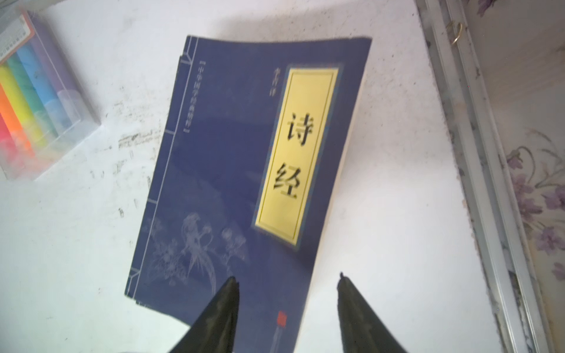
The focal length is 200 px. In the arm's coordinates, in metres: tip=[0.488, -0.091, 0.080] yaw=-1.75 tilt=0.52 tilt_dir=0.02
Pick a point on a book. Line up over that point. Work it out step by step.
Book: at (257, 128)
Going straight down, the gripper lands at: (286, 271)
Gap right in the image ≈ -0.019 m
Gap up in the image ≈ 0.079 m
Image right, in the arm's axes = (cos(yaw), sin(yaw)) = (cos(-1.75), sin(-1.75)) = (-0.178, -0.984)
Image up, in the arm's axes = (-sin(yaw), cos(yaw)) = (0.984, -0.178)
Move = gap right × image right + gap up × image up = -0.019 × (-0.178, -0.984) + 0.079 × (0.984, -0.178) = (0.081, 0.005) m
Goal = tip + move = (0.488, -0.091) + (0.081, 0.005) = (0.569, -0.086) m
Length of the move = √(0.081² + 0.005²) = 0.081 m
Lined up before the move (within 0.02 m)? 0.081 ≥ 0.02, so no
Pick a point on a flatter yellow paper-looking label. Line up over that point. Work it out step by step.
Flatter yellow paper-looking label: at (310, 83)
Going straight down, the gripper lands at: (286, 271)
Gap right in the image ≈ 0.014 m
Gap up in the image ≈ 0.099 m
Image right, in the arm's axes = (cos(yaw), sin(yaw)) = (cos(-1.75), sin(-1.75)) = (-0.178, -0.984)
Image up, in the arm's axes = (-sin(yaw), cos(yaw)) = (0.984, -0.178)
Move = gap right × image right + gap up × image up = 0.014 × (-0.178, -0.984) + 0.099 × (0.984, -0.178) = (0.095, -0.031) m
Goal = tip + move = (0.488, -0.091) + (0.095, -0.031) = (0.583, -0.122) m
Length of the move = √(0.095² + (-0.031)²) = 0.100 m
Lined up before the move (within 0.02 m)? 0.100 ≥ 0.02, so no
